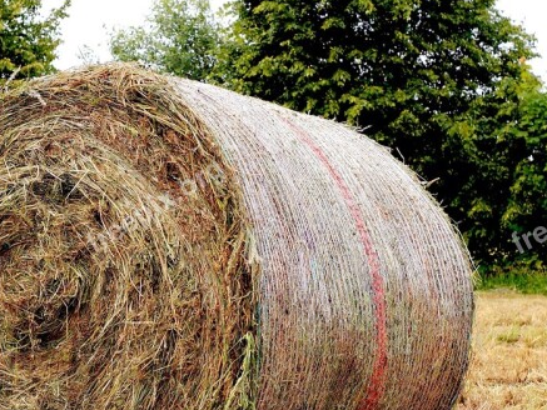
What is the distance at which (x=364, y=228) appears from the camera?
5321mm

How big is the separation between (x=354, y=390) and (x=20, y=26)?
923 inches

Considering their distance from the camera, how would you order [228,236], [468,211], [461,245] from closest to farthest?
[228,236], [461,245], [468,211]

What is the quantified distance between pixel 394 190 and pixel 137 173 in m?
1.59

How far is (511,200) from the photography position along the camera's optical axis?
77.6ft

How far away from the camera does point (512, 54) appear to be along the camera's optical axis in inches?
1059

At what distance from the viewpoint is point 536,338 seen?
11697 millimetres

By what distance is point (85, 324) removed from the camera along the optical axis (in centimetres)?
510

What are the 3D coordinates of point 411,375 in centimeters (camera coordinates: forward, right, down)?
(538, 70, 87)

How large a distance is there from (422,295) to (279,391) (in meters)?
1.22

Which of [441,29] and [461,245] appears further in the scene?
[441,29]

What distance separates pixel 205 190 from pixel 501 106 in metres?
20.8

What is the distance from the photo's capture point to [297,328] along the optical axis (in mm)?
4645

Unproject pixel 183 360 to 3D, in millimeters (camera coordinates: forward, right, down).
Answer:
(4737, -410, 711)

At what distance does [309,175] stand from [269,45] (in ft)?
67.5

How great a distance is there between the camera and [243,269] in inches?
179

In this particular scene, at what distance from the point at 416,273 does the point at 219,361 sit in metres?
1.38

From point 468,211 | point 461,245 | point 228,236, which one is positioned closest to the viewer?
point 228,236

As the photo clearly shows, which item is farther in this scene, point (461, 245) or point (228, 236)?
point (461, 245)

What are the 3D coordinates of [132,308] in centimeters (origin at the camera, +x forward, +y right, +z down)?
(492, -67, 49)

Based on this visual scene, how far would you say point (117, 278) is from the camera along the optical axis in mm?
4995

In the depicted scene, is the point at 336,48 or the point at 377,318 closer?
the point at 377,318

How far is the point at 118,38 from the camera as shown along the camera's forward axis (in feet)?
154
